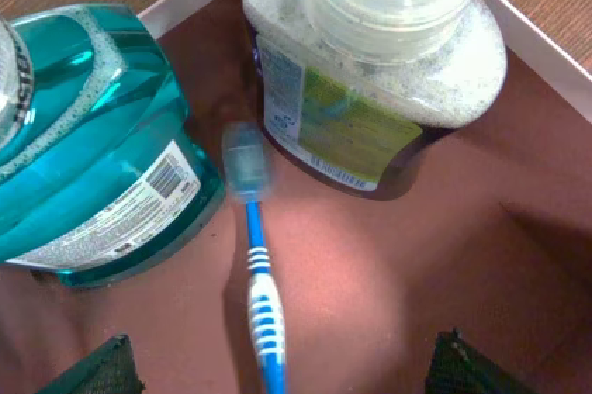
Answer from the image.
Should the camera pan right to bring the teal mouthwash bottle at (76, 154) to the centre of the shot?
No.
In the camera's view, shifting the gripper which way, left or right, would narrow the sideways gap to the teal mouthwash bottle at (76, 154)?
Left.
